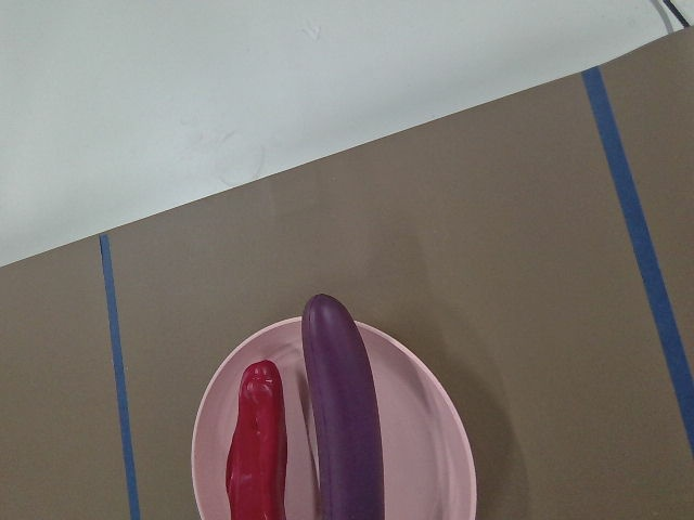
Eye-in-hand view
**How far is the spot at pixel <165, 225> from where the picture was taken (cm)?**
42.4 cm

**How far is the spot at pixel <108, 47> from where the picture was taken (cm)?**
60.6 cm

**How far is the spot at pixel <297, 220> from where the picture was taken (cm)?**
37.7 cm

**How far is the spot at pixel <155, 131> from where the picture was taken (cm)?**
56.2 cm

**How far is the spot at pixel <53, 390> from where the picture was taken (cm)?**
45.6 cm

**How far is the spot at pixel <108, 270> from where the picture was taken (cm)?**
44.3 cm

